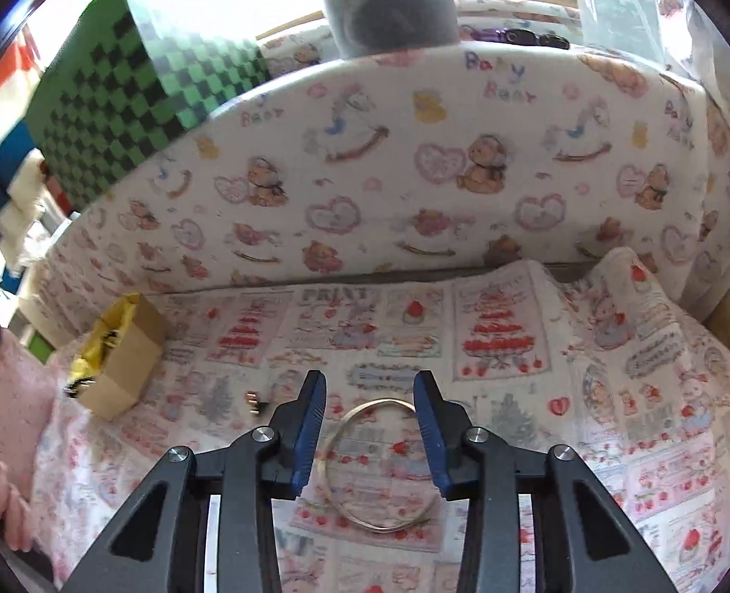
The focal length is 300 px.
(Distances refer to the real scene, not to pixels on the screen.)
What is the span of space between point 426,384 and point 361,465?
0.06m

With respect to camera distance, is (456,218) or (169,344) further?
(169,344)

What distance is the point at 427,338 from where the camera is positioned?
168 millimetres

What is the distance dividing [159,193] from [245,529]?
0.767 feet

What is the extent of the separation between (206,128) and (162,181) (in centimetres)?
6.5

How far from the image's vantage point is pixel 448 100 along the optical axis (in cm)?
12.1

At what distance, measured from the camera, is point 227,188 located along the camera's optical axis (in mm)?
176

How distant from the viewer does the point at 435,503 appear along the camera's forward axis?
0.351ft

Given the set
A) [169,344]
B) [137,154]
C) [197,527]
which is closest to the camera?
[197,527]

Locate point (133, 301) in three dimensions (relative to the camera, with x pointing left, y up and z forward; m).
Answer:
(0.240, -0.004, 0.238)

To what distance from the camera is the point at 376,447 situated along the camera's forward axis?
0.13m

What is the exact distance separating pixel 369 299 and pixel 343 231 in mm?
50

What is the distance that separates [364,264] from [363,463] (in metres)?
0.14

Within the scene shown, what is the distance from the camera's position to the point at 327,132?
144mm

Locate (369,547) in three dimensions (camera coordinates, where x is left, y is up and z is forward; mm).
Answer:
(-2, -113, 97)

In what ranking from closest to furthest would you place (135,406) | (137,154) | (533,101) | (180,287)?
(533,101) → (137,154) → (135,406) → (180,287)

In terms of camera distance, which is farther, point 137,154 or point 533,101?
point 137,154

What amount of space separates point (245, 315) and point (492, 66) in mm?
238

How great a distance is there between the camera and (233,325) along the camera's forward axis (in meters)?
0.22

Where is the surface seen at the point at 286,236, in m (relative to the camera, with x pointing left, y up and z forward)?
(0.057, 0.044, 0.206)

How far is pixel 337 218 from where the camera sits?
18.8 cm

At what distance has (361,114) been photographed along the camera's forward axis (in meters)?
0.13

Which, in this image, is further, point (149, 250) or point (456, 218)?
point (149, 250)
